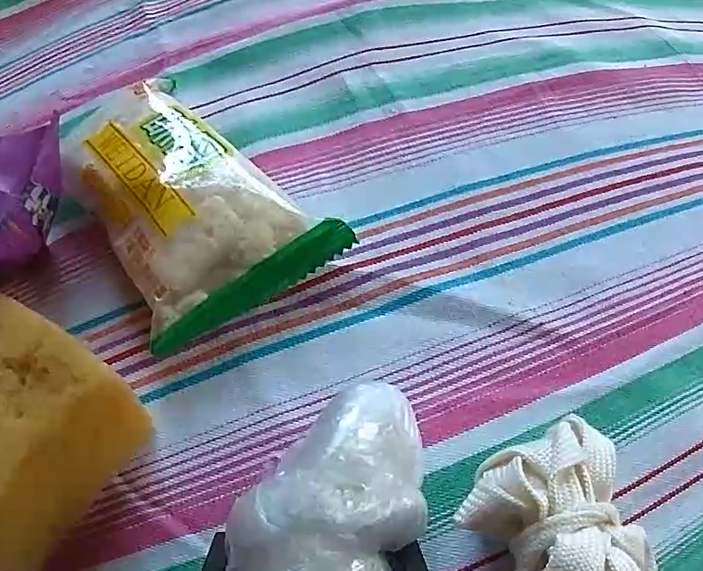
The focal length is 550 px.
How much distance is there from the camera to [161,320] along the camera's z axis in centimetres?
13.7

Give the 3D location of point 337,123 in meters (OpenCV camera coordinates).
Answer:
(-0.004, -0.058, 0.191)

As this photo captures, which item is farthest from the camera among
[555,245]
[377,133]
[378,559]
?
[377,133]

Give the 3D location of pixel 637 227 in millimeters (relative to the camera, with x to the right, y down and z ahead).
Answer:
(95, -24, 167)

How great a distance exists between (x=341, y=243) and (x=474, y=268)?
4.0cm

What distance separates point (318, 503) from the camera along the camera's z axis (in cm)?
9.2

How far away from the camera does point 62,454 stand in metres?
0.108

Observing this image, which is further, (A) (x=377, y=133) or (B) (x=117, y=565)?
(A) (x=377, y=133)

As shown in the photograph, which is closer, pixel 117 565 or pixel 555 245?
pixel 117 565

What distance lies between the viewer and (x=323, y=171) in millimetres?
179

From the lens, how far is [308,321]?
15.1 cm

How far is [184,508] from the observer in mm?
125

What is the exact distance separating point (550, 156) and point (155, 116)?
0.132 metres

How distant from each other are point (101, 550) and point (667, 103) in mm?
265

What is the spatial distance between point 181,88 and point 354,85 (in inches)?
2.69

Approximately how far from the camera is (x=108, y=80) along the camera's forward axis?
0.214 m

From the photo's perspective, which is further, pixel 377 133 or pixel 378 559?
pixel 377 133

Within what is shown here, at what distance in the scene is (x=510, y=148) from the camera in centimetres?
18.4

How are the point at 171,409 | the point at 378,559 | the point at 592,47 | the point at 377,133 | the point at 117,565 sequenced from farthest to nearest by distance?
the point at 592,47
the point at 377,133
the point at 171,409
the point at 117,565
the point at 378,559

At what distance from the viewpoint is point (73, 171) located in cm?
16.1

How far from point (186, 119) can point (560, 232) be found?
123 millimetres

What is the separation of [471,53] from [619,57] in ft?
0.238

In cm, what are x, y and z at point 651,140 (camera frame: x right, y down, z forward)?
(11.7, -6.3, 18.9)
